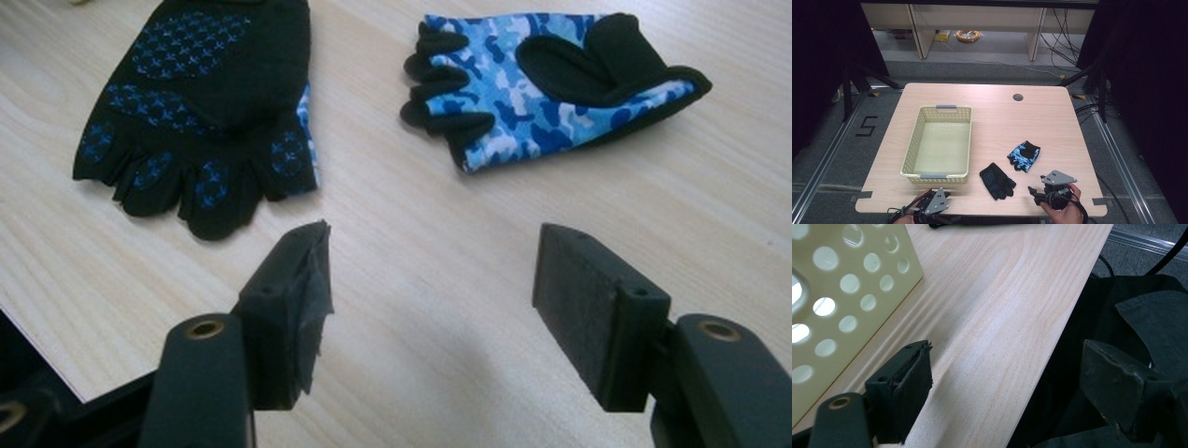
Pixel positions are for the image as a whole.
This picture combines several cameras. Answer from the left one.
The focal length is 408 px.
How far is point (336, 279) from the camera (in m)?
0.14
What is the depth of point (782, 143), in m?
0.19
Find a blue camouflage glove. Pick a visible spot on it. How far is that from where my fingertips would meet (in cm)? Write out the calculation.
Where the fingertips would meet: at (427, 247), depth ~ 11.2 cm
Blue camouflage glove: at (552, 85), depth ~ 17.2 cm
Forward = object depth - fingertip depth = 17.2 - 11.2 = 6.0 cm
Right of the fingertips ~ 5.8 cm
Down from the fingertips ~ -6.6 cm
Distance = sqrt(forward**2 + right**2 + down**2) = sqrt(6.0**2 + 5.8**2 + (-6.6)**2) = 10.6 cm
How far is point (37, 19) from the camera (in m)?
0.20
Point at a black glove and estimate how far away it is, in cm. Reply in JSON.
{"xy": [200, 103], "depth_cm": 16.7}
